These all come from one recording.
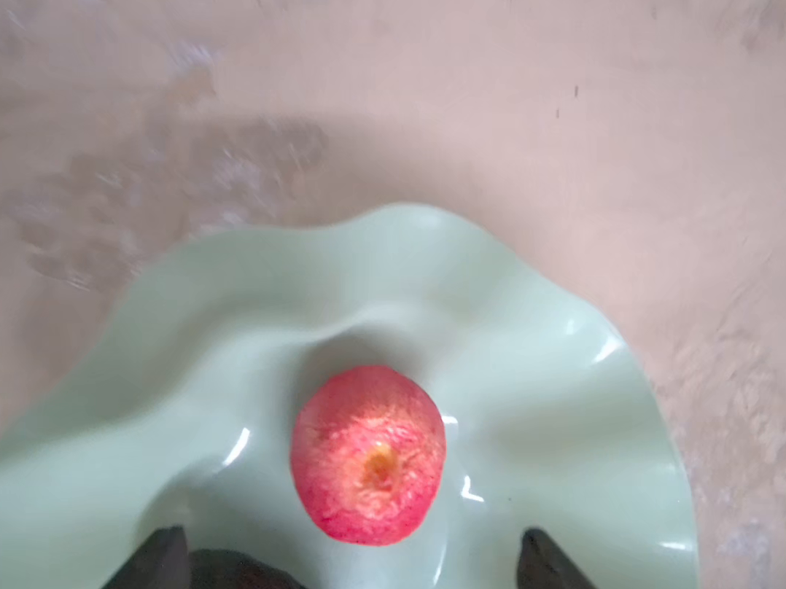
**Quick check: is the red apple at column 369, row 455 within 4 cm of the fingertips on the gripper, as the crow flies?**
no

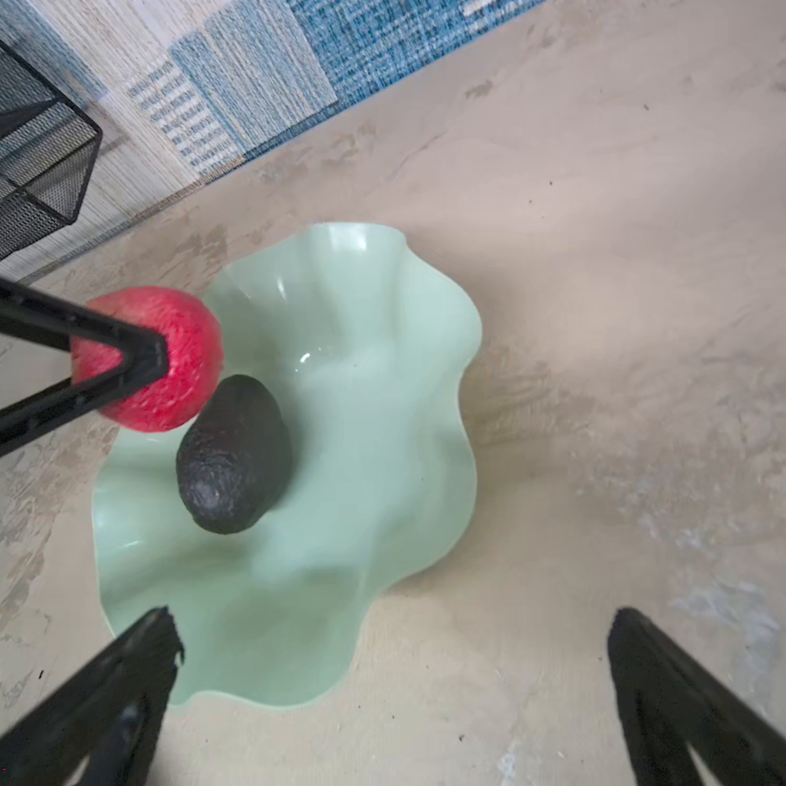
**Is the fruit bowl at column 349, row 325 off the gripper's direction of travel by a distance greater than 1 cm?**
yes

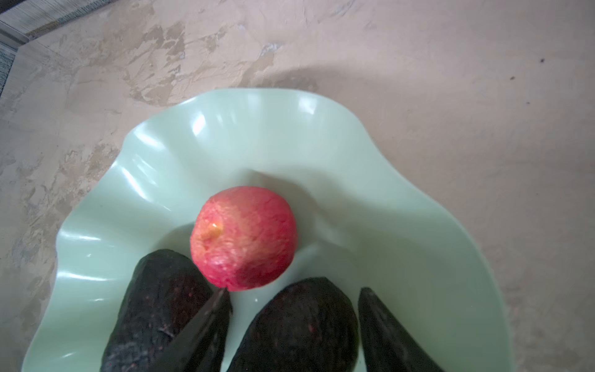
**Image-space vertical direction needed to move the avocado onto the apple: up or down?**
up

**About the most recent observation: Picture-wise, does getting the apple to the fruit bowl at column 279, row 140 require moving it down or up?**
up

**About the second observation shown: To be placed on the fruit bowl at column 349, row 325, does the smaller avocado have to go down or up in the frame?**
up

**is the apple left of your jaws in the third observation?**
yes

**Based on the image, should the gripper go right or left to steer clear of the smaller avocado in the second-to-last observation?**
right

